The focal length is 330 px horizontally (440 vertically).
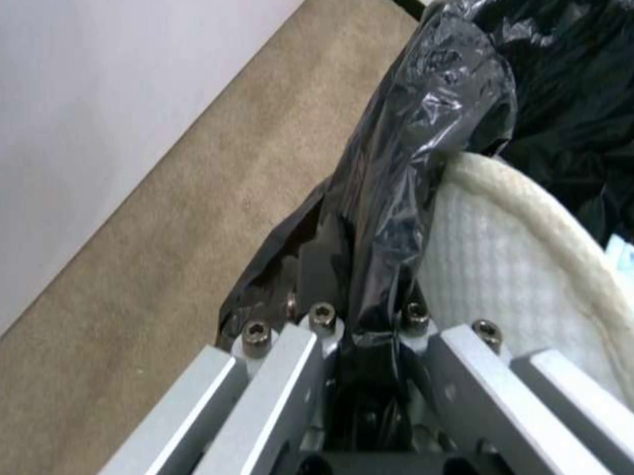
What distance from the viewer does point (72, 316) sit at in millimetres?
461

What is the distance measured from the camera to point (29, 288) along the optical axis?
0.423m

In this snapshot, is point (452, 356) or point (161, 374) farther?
point (161, 374)

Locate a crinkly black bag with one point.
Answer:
(426,129)

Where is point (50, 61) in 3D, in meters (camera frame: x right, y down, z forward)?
(-0.257, -0.127, 0.317)

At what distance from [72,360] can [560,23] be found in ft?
1.839

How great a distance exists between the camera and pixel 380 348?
92 millimetres

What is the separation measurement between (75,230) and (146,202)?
0.400ft

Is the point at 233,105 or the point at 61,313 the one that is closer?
the point at 61,313

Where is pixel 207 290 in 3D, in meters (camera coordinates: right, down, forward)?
(-0.179, 0.065, 0.543)

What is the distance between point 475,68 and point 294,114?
695mm

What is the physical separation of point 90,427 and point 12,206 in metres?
0.221

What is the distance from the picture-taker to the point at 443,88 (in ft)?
0.366

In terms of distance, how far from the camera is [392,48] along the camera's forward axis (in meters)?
1.066

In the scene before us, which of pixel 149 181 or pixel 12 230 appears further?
pixel 149 181

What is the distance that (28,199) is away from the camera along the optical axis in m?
0.362

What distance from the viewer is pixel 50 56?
0.315m

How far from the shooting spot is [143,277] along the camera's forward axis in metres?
0.515
